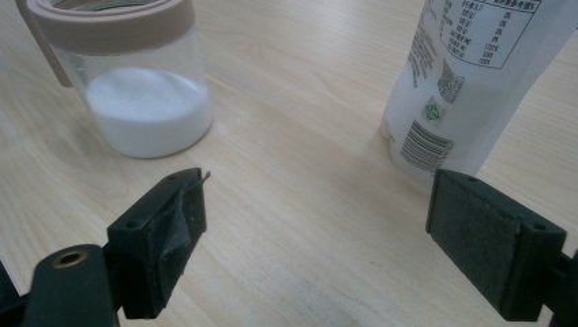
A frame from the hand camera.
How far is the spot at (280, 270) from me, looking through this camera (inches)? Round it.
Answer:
Depth: 6 inches.
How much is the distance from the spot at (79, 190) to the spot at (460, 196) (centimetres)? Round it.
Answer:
I'd say 21 centimetres.
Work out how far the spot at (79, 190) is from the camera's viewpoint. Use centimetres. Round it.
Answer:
Roughly 19 centimetres.
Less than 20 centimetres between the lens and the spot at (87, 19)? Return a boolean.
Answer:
true
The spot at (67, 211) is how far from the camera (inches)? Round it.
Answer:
Roughly 7 inches from the viewpoint.
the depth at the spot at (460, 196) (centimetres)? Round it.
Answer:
8 centimetres.
